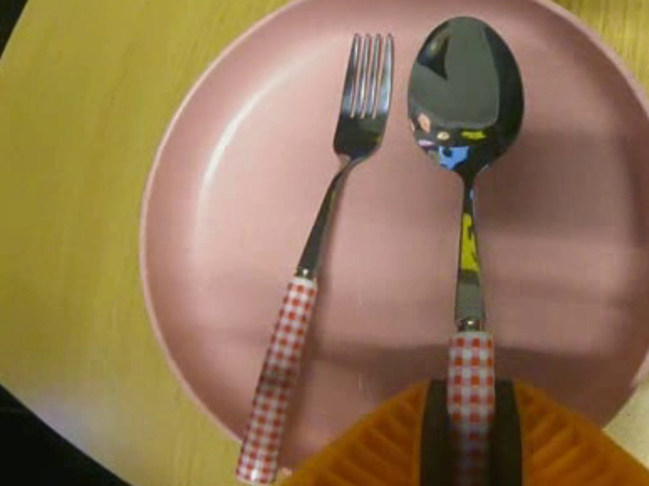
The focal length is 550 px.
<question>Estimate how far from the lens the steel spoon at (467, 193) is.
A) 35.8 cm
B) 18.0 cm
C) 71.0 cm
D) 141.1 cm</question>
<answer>B</answer>
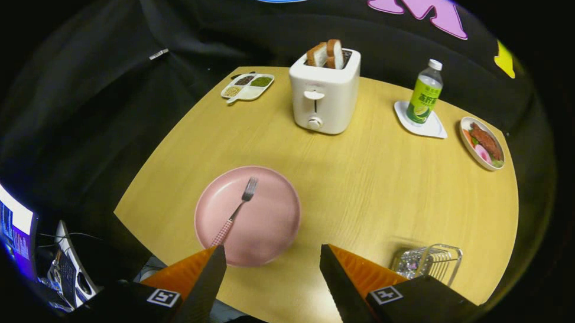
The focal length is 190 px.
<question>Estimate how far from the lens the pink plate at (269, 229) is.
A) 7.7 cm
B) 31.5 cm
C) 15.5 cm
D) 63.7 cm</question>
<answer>B</answer>
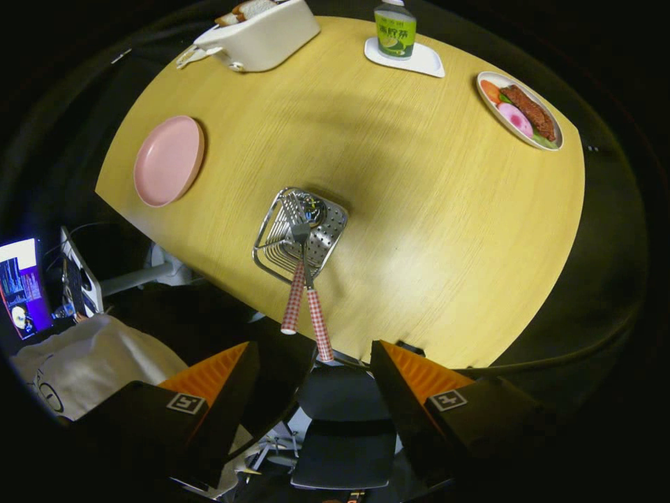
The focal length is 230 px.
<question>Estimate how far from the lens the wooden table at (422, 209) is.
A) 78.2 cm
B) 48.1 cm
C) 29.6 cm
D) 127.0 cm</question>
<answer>C</answer>
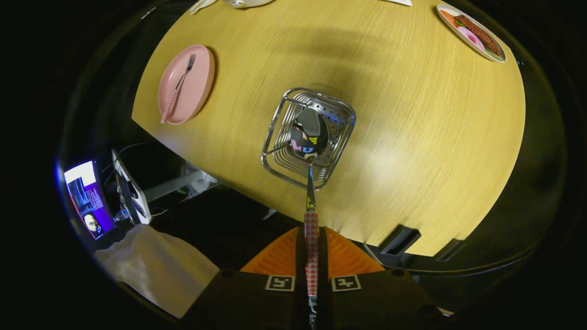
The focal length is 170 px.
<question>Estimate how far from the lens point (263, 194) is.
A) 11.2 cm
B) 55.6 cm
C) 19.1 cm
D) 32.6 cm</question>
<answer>D</answer>
